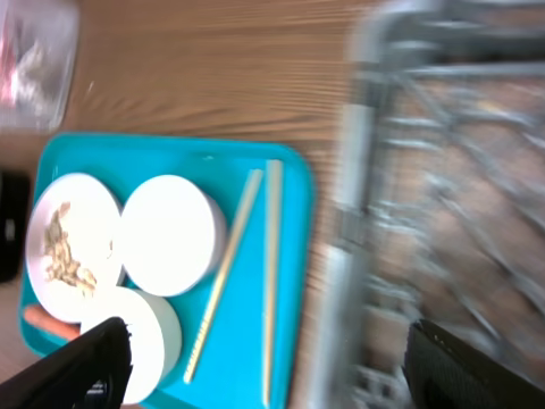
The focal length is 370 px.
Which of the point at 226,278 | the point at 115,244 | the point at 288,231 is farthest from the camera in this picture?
the point at 115,244

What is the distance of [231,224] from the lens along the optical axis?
0.390 m

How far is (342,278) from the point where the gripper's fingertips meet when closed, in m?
0.157

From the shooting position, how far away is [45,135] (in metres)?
0.544

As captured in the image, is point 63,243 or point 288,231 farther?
point 63,243

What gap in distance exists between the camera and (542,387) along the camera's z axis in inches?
10.36

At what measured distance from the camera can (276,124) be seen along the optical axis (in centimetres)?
37.9

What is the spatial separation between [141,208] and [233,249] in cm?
10.6

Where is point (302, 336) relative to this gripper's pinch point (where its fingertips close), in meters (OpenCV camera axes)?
(0.030, 0.091, 0.256)

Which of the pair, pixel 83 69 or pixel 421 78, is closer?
pixel 421 78

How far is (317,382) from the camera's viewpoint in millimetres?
240

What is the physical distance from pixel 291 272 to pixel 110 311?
0.203 meters

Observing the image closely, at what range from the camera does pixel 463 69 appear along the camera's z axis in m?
0.292

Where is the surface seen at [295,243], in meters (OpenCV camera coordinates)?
(0.022, 0.038, 0.358)

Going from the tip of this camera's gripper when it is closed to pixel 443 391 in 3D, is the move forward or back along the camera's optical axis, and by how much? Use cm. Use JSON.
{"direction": "back", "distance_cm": 1.7}

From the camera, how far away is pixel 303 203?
0.355m

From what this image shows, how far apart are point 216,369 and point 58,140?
1.236ft

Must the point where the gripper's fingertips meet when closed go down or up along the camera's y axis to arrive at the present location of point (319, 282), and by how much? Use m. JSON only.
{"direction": "down", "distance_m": 0.039}

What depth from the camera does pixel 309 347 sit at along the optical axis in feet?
1.140

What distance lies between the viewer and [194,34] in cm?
43.4

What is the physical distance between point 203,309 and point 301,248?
0.445 ft

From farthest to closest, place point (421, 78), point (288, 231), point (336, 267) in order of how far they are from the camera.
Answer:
point (288, 231) > point (421, 78) > point (336, 267)

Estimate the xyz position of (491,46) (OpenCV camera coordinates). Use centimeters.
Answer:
(15.7, -11.4, 26.4)

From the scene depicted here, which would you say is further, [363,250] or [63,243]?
[63,243]

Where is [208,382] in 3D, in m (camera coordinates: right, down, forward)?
(-0.068, 0.189, 0.390)

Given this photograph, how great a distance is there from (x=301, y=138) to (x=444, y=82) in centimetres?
13.4

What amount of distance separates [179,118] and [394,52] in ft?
0.839
